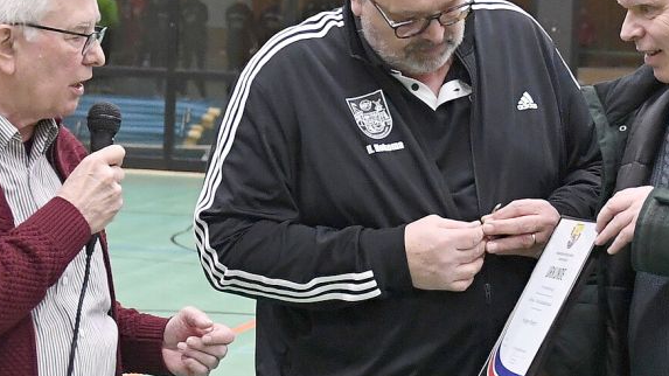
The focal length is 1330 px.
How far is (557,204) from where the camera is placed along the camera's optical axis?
2.52 meters

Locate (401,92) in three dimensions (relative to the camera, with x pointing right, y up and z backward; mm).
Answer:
(126, 179, -2501)

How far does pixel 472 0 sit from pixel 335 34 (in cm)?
27

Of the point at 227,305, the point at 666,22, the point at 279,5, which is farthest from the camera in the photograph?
the point at 279,5

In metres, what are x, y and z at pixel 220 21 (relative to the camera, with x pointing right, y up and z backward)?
(-1.22, 1.77, -14.18)

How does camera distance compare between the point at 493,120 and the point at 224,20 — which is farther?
the point at 224,20

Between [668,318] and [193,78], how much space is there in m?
12.1

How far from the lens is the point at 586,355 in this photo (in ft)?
8.10

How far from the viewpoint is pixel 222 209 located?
2428 mm

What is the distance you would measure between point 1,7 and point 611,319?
122 cm

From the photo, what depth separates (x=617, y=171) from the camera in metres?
2.56

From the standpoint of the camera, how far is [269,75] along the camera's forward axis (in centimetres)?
249

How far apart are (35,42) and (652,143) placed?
113 cm

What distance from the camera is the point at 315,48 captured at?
2528 mm

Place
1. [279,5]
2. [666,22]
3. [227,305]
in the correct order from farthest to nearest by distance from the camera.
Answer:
[279,5] → [227,305] → [666,22]

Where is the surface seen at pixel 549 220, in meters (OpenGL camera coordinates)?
(0.39, -0.06, -2.42)

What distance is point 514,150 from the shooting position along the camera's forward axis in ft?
8.24

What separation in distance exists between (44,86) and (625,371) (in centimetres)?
116

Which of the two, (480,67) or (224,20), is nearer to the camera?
(480,67)

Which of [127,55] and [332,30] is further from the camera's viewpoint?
[127,55]

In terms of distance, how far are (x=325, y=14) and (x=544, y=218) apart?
0.62 metres

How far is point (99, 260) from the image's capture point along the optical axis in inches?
100

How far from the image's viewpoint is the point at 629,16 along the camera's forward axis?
2.38m
